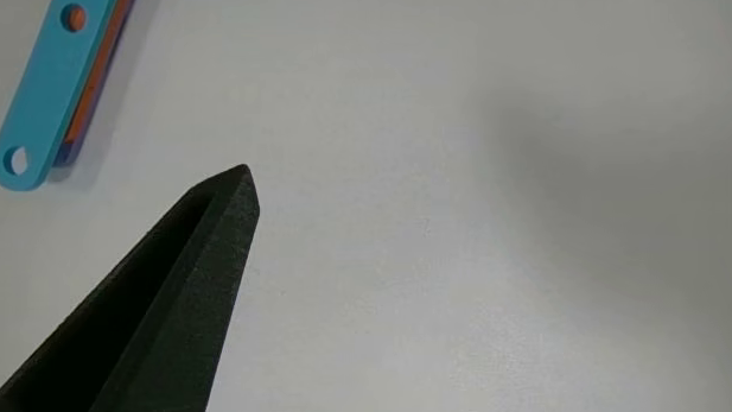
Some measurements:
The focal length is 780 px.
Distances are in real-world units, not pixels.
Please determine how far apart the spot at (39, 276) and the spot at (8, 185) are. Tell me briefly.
approx 0.034m
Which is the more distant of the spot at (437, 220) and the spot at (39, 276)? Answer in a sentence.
That would be the spot at (39, 276).
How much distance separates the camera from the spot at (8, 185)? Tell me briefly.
Somewhere near 0.270m.
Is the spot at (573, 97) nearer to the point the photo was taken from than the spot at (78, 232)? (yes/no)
yes
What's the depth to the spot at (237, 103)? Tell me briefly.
Approximately 0.259m.
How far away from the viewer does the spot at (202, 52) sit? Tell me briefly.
Approximately 0.263m.
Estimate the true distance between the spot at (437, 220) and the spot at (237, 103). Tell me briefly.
0.076m or so.
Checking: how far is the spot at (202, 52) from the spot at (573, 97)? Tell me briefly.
Around 0.122m.
